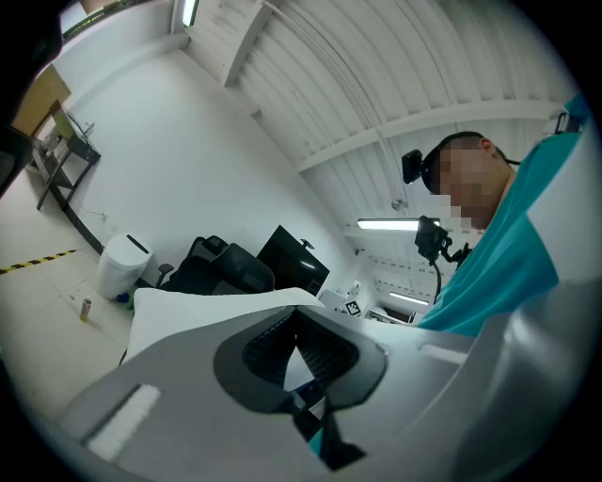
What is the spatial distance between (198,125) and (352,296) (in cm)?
412.2

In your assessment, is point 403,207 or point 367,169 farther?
point 367,169

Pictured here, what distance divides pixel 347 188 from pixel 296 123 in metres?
1.242

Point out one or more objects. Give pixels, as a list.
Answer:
- cushion (188, 315)

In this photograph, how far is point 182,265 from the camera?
0.466m

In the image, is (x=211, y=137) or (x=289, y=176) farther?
(x=289, y=176)

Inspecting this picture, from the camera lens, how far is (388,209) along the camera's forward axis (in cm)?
199.7

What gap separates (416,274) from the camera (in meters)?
2.749

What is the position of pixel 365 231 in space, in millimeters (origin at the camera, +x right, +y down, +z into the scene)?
(1286, -161, 2648)

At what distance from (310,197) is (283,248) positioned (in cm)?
120.8

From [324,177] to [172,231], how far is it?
2276 millimetres

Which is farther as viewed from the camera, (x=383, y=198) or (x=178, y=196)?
(x=383, y=198)

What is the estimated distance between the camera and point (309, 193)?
2468mm

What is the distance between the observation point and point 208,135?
4.528ft

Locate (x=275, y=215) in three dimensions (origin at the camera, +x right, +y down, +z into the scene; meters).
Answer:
(-0.370, -0.360, 2.073)

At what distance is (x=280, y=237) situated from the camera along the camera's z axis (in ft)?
5.632

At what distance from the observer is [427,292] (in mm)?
3019

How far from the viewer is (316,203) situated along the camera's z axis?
2579mm
